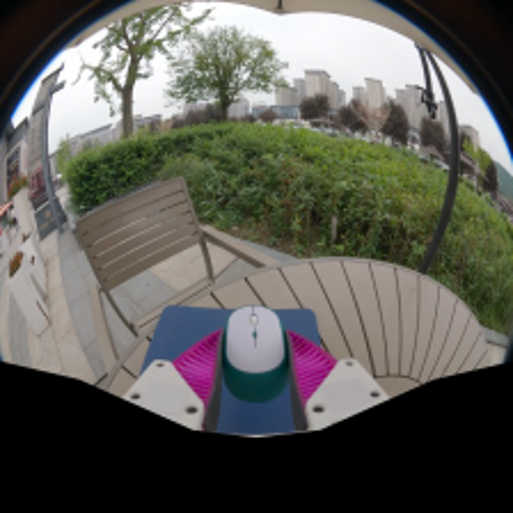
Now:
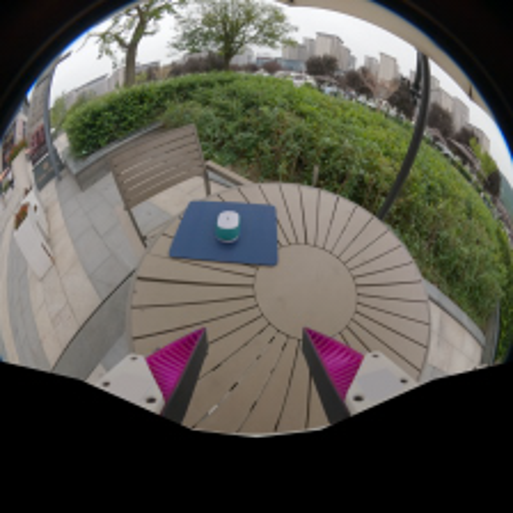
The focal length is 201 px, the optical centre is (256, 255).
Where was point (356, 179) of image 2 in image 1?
[381, 226]
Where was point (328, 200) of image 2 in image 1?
[385, 276]
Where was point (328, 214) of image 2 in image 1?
[392, 301]
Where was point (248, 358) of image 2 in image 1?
out of view
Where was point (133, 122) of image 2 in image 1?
[132, 178]
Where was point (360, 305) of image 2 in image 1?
hidden
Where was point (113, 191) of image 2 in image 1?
hidden
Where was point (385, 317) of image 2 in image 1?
out of view
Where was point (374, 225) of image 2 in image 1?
[443, 299]
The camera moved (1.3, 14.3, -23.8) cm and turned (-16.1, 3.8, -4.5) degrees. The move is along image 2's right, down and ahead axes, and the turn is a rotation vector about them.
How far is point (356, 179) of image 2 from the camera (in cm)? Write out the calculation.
Match in image 1: (381, 226)
Lens distortion: too large to triangulate
Estimated depth ≈ 142.0 cm
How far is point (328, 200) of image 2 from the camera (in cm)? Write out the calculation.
Match in image 1: (385, 276)
Lens distortion: too large to triangulate
Estimated depth ≈ 62.6 cm
